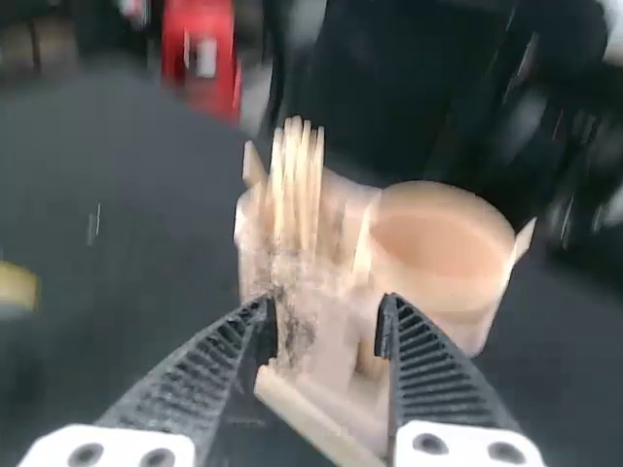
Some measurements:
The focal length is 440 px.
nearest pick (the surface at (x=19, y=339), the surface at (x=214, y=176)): surface at (x=19, y=339)
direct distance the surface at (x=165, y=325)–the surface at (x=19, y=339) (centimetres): 10.5
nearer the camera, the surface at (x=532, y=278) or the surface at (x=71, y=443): surface at (x=71, y=443)
